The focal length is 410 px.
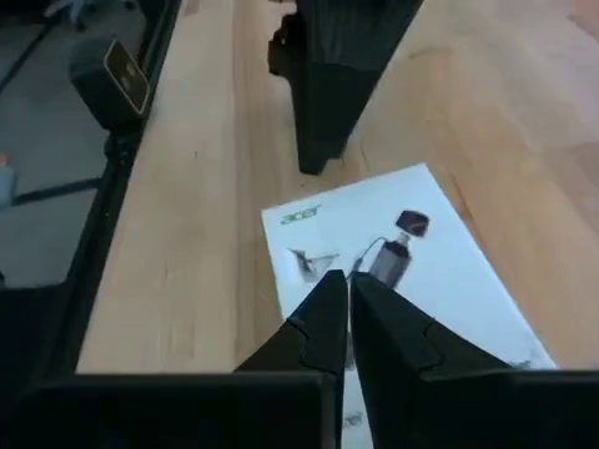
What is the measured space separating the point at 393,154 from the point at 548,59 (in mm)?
132

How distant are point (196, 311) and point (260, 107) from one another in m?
0.157

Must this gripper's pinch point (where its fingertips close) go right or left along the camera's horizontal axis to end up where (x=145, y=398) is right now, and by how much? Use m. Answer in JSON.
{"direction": "left", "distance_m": 0.028}

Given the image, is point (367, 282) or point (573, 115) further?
point (573, 115)

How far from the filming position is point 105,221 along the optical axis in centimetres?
23.9

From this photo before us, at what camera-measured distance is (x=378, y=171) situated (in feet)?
0.722

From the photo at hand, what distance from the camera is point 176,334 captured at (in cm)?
17.9

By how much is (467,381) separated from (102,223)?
234 mm

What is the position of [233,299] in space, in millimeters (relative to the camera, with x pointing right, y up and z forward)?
(-29, -34, 185)

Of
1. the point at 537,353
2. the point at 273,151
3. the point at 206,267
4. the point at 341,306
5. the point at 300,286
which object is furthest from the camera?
the point at 273,151

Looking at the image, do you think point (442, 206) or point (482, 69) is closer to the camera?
point (442, 206)

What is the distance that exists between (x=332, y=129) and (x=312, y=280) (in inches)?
2.84

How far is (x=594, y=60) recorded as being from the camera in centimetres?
24.5

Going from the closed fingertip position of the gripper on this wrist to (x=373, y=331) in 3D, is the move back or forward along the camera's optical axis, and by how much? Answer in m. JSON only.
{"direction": "back", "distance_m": 0.030}

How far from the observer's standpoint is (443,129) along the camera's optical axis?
0.763 feet

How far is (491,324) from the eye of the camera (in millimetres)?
141

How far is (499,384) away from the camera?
1.46 inches

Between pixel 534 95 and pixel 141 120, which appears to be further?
pixel 141 120

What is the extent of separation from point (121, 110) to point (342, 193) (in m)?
0.178

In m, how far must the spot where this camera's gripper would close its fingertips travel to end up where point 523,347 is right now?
0.071

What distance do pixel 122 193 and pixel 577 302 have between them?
24.2 centimetres

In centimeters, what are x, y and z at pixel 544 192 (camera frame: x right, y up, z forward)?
(11.8, 1.5, 18.9)

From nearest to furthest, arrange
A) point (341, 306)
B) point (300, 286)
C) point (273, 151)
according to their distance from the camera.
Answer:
point (341, 306) → point (300, 286) → point (273, 151)

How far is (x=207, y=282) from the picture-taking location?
0.639ft

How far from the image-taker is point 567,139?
0.208 m

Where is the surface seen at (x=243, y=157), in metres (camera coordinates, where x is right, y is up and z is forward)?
(-0.034, 0.041, 0.251)

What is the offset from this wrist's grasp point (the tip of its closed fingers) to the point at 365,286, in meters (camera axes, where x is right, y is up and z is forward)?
(0.000, 0.004, -0.016)
